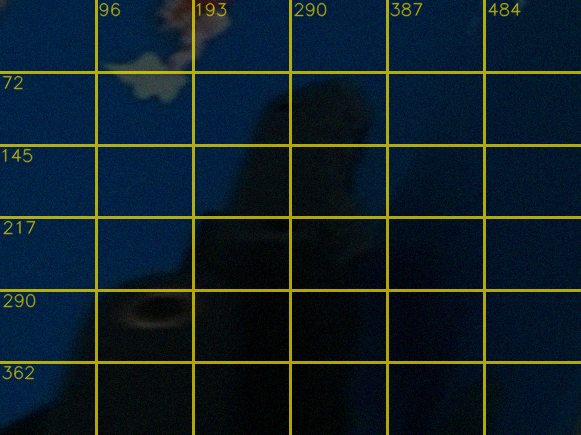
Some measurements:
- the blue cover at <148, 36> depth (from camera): 18cm.
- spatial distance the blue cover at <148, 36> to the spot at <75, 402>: 12cm.
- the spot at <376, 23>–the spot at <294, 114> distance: 6cm.
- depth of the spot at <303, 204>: 8cm.
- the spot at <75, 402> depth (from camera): 7cm.
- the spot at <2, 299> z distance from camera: 17cm.
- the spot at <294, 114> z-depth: 10cm.
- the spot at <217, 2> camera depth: 18cm.
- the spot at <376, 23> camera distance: 16cm.
